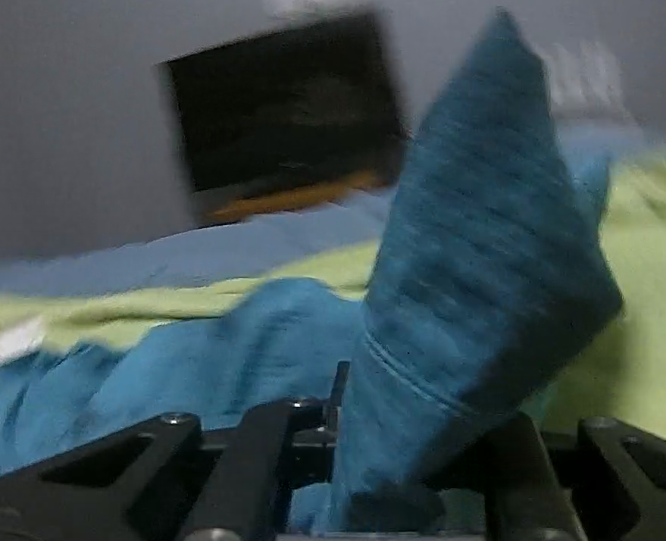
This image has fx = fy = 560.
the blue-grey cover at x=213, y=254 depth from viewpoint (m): 0.9
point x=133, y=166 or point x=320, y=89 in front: point x=320, y=89
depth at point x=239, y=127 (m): 1.9
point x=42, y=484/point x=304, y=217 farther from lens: point x=304, y=217
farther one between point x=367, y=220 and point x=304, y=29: point x=304, y=29
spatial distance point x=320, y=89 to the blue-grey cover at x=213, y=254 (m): 1.1
